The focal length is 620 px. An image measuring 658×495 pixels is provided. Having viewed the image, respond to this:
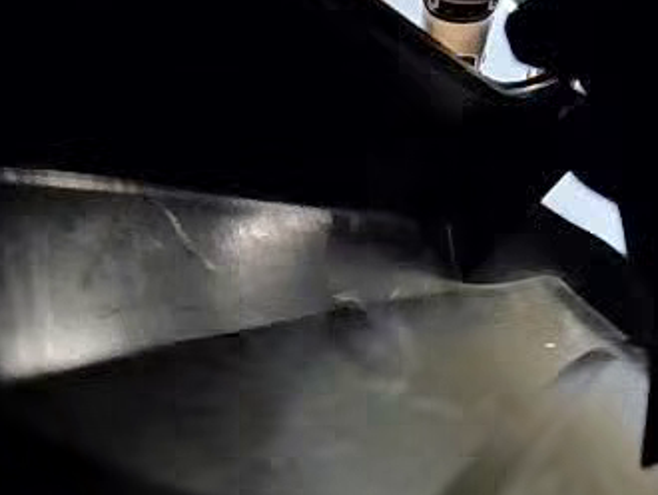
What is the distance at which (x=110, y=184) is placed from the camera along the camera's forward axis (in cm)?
14.0

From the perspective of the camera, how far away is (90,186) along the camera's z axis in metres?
0.14

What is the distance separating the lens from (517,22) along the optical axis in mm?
81

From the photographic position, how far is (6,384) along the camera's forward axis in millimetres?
125

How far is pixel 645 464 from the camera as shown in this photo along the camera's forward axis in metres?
0.10

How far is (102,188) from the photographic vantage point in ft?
0.46
